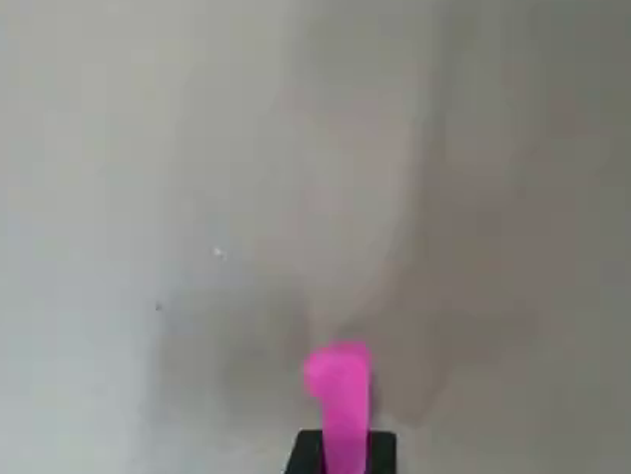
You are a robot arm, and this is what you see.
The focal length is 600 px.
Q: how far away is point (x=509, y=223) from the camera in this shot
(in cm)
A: 16.8 cm.
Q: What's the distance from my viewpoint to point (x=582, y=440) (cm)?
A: Estimated at 17.1 cm.
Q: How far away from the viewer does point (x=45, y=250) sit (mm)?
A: It's 186 mm away.
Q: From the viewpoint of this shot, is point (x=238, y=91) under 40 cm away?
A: yes
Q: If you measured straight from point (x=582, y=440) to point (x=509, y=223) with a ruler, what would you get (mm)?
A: approx 70 mm
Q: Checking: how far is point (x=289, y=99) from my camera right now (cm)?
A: I'd say 17.3 cm.
